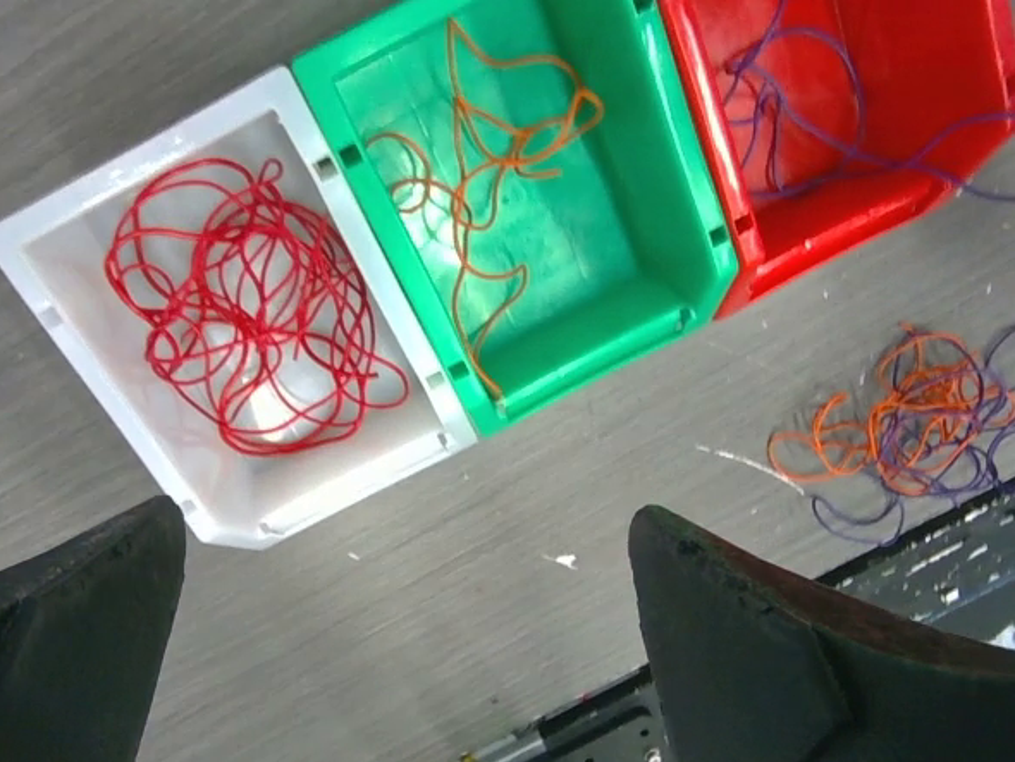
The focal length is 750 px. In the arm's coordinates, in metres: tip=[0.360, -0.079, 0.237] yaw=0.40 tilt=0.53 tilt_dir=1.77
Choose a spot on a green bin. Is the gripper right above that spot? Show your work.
Green bin: at (611, 227)
Going straight down, the gripper lands at: (358, 306)
Error right in the image ~ 0.122 m
Error up in the image ~ 0.031 m
Image right, in the arm's axes = (cos(yaw), sin(yaw)) = (cos(0.40), sin(0.40)) = (0.921, 0.389)
Image up, in the arm's axes = (-sin(yaw), cos(yaw)) = (-0.389, 0.921)
Move = error right * image right + error up * image up = 0.122 * (0.921, 0.389) + 0.031 * (-0.389, 0.921) = (0.100, 0.076) m
Target = tip + move = (0.360, -0.079) + (0.100, 0.076) = (0.460, -0.003) m
Length of the move = sqrt(0.100**2 + 0.076**2) = 0.126 m
Lined up (within 0.02 m)? 0.126 >= 0.02, so no
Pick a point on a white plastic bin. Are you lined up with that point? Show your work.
White plastic bin: at (252, 499)
Going straight down, the gripper lands at: (358, 306)
Error right in the image ~ -0.053 m
Error up in the image ~ -0.089 m
Image right, in the arm's axes = (cos(yaw), sin(yaw)) = (cos(0.40), sin(0.40)) = (0.921, 0.389)
Image up, in the arm's axes = (-sin(yaw), cos(yaw)) = (-0.389, 0.921)
Move = error right * image right + error up * image up = -0.053 * (0.921, 0.389) + (-0.089) * (-0.389, 0.921) = (-0.014, -0.103) m
Target = tip + move = (0.360, -0.079) + (-0.014, -0.103) = (0.346, -0.182) m
Length of the move = sqrt((-0.014)**2 + (-0.103)**2) = 0.104 m
Lined up (within 0.02 m)? 0.104 >= 0.02, so no
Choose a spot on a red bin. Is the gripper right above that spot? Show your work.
Red bin: at (929, 47)
Going straight down, the gripper lands at: (358, 306)
Error right in the image ~ 0.230 m
Error up in the image ~ 0.105 m
Image right, in the arm's axes = (cos(yaw), sin(yaw)) = (cos(0.40), sin(0.40)) = (0.921, 0.389)
Image up, in the arm's axes = (-sin(yaw), cos(yaw)) = (-0.389, 0.921)
Move = error right * image right + error up * image up = 0.230 * (0.921, 0.389) + 0.105 * (-0.389, 0.921) = (0.171, 0.186) m
Target = tip + move = (0.360, -0.079) + (0.171, 0.186) = (0.531, 0.107) m
Length of the move = sqrt(0.171**2 + 0.186**2) = 0.253 m
Lined up (within 0.02 m)? 0.253 >= 0.02, so no
